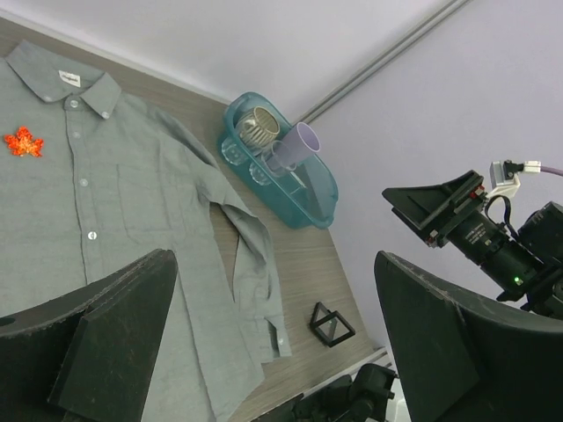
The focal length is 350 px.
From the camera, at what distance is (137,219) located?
1.823 ft

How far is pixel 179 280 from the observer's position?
0.562 metres

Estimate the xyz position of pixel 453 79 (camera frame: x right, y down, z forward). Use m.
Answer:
(0.424, -0.331, 0.849)

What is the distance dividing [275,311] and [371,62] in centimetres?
74.2

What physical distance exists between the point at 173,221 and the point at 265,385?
1.069ft

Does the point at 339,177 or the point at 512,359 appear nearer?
the point at 512,359

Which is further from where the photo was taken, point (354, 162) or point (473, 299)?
point (354, 162)

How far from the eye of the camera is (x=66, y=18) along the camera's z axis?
1.991 ft

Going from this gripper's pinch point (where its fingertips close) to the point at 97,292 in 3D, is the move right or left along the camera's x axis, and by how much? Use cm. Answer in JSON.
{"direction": "left", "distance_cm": 4.7}

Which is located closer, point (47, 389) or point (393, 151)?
point (47, 389)

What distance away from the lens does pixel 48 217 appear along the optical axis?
0.459 m

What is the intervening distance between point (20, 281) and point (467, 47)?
3.276 feet

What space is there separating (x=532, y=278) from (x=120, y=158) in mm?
622

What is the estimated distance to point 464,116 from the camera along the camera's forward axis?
0.829 metres

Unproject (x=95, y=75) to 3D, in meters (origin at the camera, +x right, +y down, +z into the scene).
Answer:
(-0.337, -0.249, 0.617)

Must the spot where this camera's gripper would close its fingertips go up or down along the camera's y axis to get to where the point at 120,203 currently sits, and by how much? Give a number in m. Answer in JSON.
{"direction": "up", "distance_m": 0.033}

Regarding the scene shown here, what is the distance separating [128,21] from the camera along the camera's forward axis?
0.648 metres

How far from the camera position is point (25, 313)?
0.079 m

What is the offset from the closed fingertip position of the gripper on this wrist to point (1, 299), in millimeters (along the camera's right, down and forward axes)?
(-312, 79, 234)

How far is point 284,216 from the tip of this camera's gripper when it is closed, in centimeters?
67.6

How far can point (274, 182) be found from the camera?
0.762 meters

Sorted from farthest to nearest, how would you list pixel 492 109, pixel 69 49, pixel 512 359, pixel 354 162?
pixel 354 162 > pixel 492 109 > pixel 69 49 > pixel 512 359

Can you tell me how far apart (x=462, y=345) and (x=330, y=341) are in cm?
72.3

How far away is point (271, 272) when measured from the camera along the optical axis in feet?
2.354

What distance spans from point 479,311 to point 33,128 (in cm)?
60.1

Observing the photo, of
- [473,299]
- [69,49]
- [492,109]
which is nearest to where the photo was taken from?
[473,299]

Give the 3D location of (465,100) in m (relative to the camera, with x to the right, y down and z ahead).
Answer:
(0.444, -0.272, 0.828)
